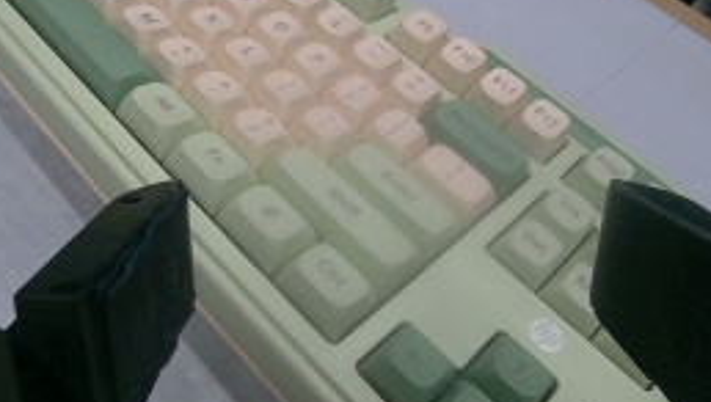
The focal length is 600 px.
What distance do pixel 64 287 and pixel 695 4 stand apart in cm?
173.9

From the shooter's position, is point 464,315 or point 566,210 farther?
point 566,210

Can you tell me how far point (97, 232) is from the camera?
0.079 metres

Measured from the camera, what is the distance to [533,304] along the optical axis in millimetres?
170

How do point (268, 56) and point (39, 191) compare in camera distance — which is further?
point (268, 56)

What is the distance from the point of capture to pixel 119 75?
0.571 feet

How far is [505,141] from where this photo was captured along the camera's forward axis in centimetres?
19.8

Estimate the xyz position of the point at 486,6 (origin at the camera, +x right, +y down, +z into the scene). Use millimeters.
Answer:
(72, -108, 333)

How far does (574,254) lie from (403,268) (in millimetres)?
57

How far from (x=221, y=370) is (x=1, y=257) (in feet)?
0.218

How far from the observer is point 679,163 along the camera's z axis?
11.34 inches

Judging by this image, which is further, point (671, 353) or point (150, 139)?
point (150, 139)

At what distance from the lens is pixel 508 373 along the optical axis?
0.147 metres

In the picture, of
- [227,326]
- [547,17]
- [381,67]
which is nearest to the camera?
[227,326]

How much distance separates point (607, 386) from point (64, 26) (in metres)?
0.188

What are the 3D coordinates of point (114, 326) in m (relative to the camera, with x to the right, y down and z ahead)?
(-0.028, 0.014, 0.068)

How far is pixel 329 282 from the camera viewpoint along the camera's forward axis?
0.493 feet

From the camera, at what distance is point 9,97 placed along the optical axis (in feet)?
0.633

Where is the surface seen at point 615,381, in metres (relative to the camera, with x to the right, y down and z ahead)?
(0.070, 0.048, 0.161)

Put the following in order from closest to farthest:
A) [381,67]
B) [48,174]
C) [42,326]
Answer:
[42,326], [48,174], [381,67]

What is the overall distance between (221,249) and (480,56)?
0.121m

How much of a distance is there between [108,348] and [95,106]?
0.125 meters

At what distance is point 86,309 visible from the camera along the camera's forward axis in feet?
0.213
